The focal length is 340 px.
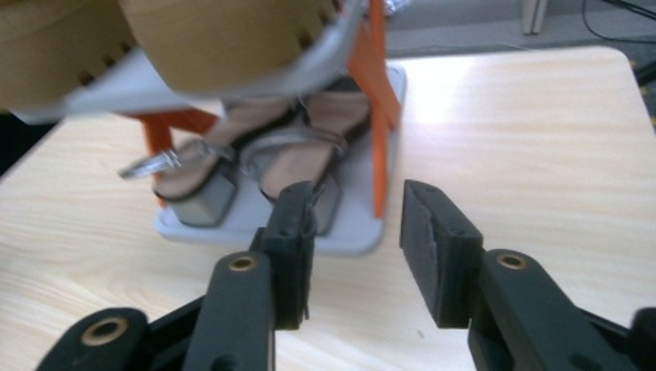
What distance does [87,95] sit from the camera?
0.194 metres

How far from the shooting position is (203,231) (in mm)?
324

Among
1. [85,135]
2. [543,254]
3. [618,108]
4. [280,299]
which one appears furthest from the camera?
[85,135]

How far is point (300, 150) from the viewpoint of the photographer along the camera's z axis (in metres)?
0.280

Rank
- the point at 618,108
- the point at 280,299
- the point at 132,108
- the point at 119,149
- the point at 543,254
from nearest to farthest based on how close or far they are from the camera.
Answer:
1. the point at 280,299
2. the point at 132,108
3. the point at 543,254
4. the point at 618,108
5. the point at 119,149

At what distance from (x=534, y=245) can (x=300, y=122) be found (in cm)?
25.1

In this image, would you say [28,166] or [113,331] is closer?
[113,331]

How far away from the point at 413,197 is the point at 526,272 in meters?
0.033

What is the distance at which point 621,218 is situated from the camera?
0.778ft

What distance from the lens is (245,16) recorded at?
135 mm

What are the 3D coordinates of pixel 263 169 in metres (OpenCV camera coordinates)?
(-0.056, -0.014, 0.296)

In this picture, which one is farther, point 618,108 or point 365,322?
point 618,108

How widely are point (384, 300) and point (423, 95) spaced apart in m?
0.239

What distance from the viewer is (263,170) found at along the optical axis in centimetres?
29.5

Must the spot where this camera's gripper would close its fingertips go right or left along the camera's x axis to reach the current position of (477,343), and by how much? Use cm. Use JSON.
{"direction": "right", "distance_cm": 2.3}

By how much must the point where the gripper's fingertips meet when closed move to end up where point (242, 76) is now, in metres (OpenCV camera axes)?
(-0.048, -0.056, 0.041)

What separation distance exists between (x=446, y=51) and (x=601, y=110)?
127.1 centimetres

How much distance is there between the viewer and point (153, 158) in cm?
27.8

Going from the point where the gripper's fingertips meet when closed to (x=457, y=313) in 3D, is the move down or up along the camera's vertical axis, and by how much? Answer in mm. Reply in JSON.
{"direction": "down", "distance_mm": 23}

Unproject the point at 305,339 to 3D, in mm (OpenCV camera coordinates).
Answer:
(-16, 112, 245)

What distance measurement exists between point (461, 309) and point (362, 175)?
240 mm

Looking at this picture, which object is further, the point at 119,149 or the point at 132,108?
the point at 119,149

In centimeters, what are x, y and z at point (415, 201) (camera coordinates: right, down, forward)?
(2.4, 0.4, 9.1)

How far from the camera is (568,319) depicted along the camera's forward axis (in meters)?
0.054

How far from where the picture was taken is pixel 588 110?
306mm

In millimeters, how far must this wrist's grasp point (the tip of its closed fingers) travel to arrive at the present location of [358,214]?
176

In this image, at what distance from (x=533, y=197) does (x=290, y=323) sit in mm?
256
